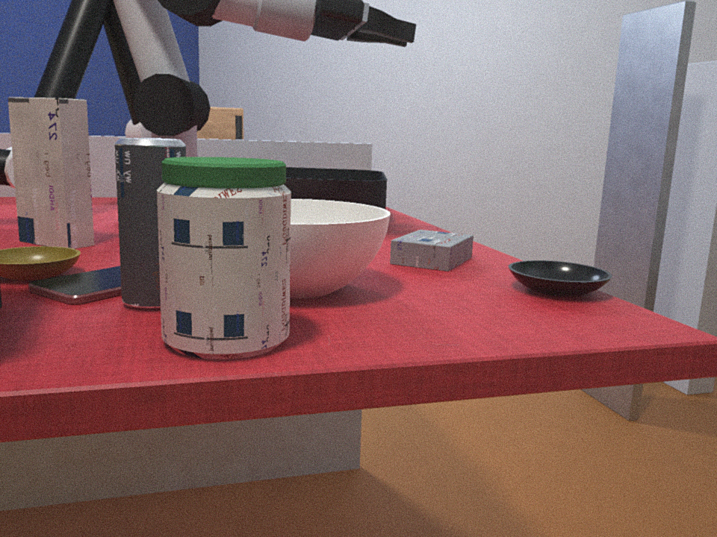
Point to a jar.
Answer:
[224,256]

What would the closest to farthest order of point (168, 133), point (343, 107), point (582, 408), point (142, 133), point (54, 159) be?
point (54, 159) → point (168, 133) → point (142, 133) → point (582, 408) → point (343, 107)

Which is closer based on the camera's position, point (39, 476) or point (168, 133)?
point (168, 133)

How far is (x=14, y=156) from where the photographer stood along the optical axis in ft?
2.45

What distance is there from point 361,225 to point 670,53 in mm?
1458

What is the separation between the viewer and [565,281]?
1.886 ft

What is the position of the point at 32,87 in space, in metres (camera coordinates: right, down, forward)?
(-1.586, -0.881, 3.131)

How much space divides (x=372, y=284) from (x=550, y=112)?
9.005 feet

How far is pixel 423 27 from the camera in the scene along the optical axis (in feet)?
10.93

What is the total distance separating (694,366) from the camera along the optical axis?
48.6cm

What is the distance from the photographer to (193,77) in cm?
405.4

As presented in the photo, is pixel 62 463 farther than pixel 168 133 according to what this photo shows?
Yes

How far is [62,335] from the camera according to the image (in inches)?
17.57

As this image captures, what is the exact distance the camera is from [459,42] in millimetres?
3253

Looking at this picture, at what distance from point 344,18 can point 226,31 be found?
138.48 inches

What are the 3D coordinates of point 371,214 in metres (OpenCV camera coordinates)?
(0.013, -0.053, 0.628)

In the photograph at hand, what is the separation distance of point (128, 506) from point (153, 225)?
3.452ft

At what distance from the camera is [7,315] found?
1.597ft
